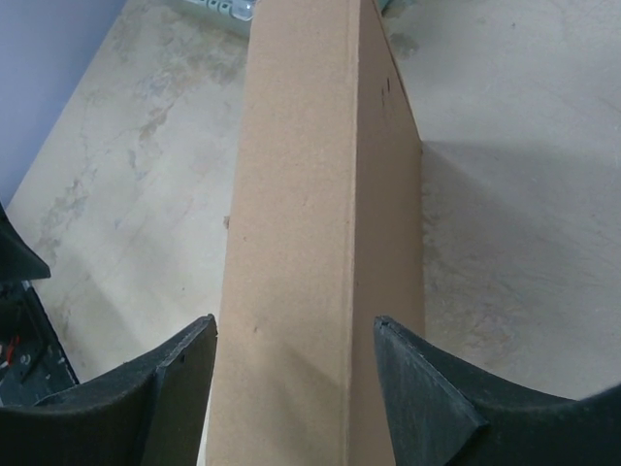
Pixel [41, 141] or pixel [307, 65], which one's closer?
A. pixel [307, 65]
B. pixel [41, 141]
A
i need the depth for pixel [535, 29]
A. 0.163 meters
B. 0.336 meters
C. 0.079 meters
B
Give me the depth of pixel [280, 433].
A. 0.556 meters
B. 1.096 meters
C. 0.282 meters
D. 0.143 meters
D
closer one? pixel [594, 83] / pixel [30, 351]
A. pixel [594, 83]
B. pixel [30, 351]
A
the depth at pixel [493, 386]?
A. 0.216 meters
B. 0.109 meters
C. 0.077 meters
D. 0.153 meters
C
